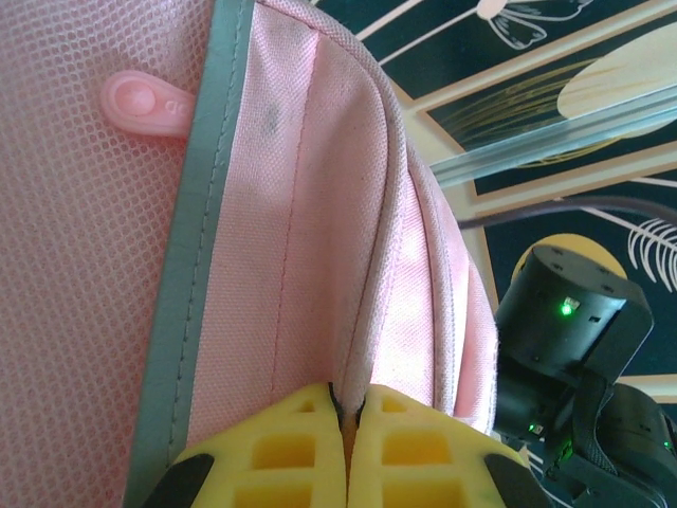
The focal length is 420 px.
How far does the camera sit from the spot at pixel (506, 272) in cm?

77.3 cm

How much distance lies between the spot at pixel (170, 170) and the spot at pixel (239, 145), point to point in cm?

1.7 cm

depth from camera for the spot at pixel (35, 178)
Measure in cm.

8.7 cm

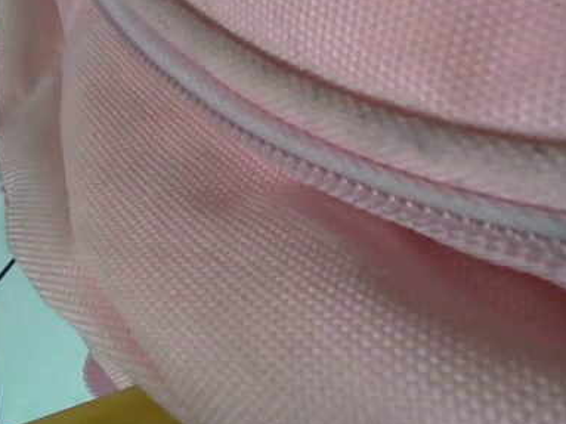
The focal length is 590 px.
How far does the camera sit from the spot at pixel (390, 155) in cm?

5.6 cm

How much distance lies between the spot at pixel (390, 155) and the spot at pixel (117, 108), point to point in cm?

4.4 cm

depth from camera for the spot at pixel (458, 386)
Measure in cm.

5.0 cm

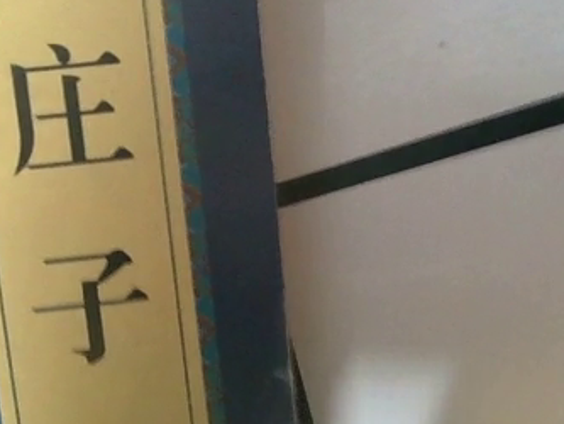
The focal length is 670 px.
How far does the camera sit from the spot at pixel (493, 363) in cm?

9.2 cm

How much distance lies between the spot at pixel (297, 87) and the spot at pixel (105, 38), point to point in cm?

2.8 cm

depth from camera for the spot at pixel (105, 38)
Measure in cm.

9.2 cm

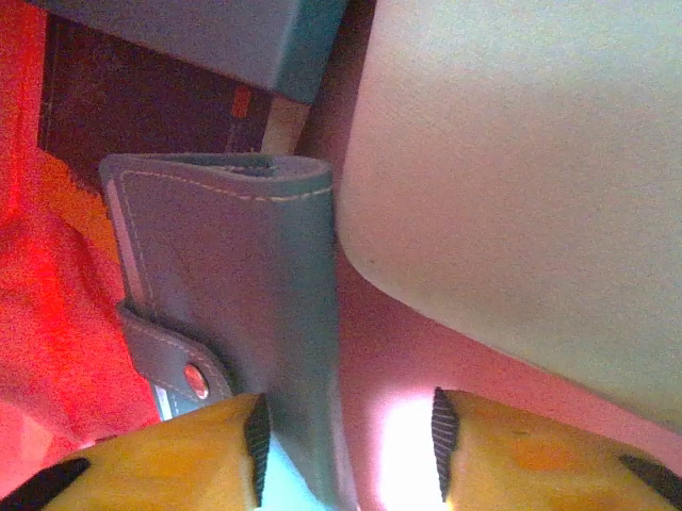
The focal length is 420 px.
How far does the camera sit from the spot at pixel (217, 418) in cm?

7.8 cm

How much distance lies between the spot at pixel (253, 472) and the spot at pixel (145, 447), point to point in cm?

2.8 cm

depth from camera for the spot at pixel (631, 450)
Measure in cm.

6.4 cm

